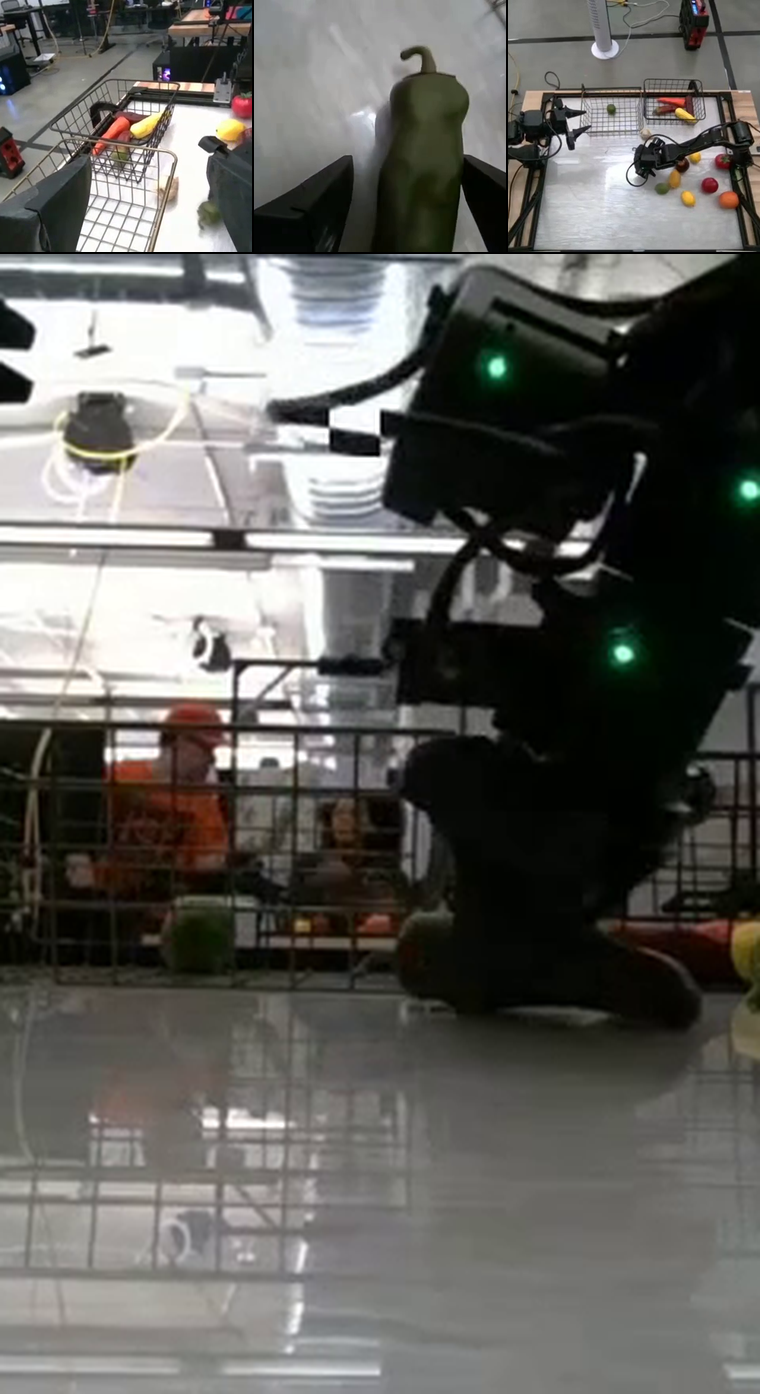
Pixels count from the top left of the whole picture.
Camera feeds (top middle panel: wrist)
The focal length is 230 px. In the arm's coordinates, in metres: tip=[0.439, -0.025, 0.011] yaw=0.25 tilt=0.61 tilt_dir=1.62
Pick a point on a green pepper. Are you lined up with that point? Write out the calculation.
Green pepper: at (423, 147)
Going straight down, the gripper lands at: (406, 165)
Gap right in the image ~ 0.002 m
Gap up in the image ~ 0.006 m
Image right, in the arm's axes = (cos(yaw), sin(yaw)) = (cos(0.25), sin(0.25)) = (0.969, 0.247)
Image up, in the arm's axes = (-sin(yaw), cos(yaw)) = (-0.247, 0.969)
Move = gap right * image right + gap up * image up = 0.002 * (0.969, 0.247) + 0.006 * (-0.247, 0.969) = (0.000, 0.006) m
Goal = tip + move = (0.439, -0.025) + (0.000, 0.006) = (0.439, -0.019) m
Distance to move = sqrt(0.000**2 + 0.006**2) = 0.006 m
Lined up (within 0.02 m)? 0.006 < 0.02, so yes
